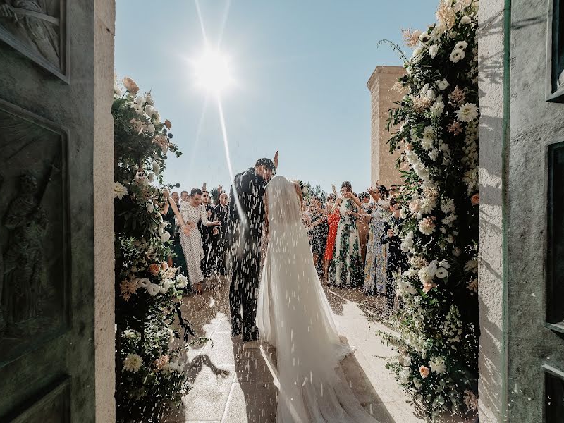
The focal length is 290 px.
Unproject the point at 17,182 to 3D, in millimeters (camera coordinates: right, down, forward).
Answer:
(-1001, -110, 1108)

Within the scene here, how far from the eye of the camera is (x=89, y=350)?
5.20 feet

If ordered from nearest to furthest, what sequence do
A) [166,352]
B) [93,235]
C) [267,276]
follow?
[93,235] → [166,352] → [267,276]

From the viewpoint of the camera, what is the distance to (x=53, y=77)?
1.28 m

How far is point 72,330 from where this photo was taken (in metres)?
1.44

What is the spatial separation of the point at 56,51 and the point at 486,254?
110 inches

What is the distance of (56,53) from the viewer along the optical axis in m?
1.31

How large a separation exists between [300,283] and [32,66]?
2968 mm

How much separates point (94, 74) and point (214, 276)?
801 cm

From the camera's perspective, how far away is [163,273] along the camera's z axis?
107 inches

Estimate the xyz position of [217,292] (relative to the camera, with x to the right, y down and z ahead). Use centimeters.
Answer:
(-157, 198, 709)

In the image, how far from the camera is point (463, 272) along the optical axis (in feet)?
8.48

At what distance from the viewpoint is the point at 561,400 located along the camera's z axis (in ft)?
4.53

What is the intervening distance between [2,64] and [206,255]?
25.0ft

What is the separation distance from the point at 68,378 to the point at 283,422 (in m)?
1.74

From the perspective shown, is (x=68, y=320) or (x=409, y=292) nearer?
(x=68, y=320)

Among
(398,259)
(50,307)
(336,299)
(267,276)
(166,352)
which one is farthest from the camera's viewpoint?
(336,299)

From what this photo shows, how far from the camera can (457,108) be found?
2.62 m

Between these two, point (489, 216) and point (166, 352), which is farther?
point (166, 352)

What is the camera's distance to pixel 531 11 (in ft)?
4.75

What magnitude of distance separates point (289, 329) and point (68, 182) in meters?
2.54

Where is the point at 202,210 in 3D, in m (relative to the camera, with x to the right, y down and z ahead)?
(-2.13, -0.02, 7.80)

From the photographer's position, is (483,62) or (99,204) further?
(483,62)
